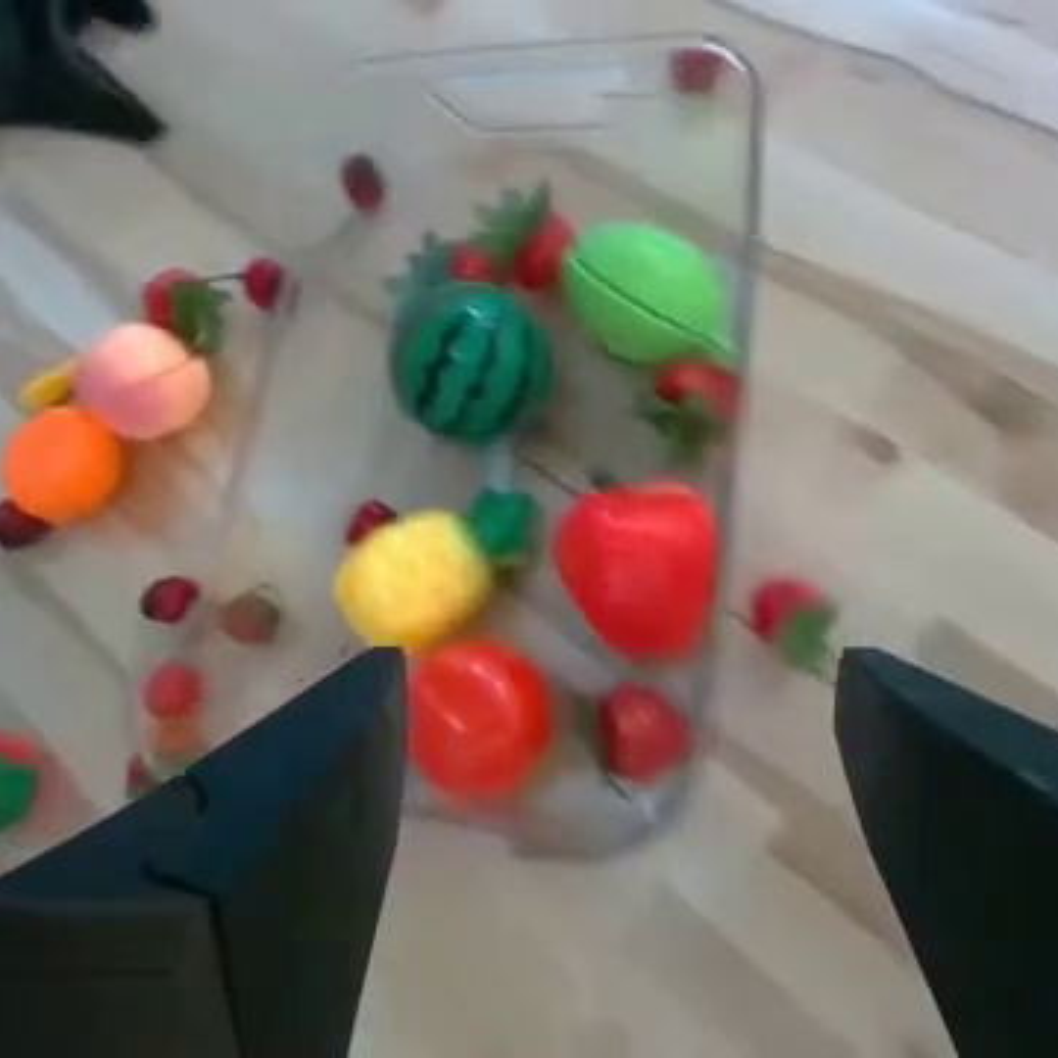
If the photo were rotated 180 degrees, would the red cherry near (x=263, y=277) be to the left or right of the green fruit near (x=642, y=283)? Right
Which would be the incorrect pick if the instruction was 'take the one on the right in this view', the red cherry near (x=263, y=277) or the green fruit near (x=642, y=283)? The red cherry
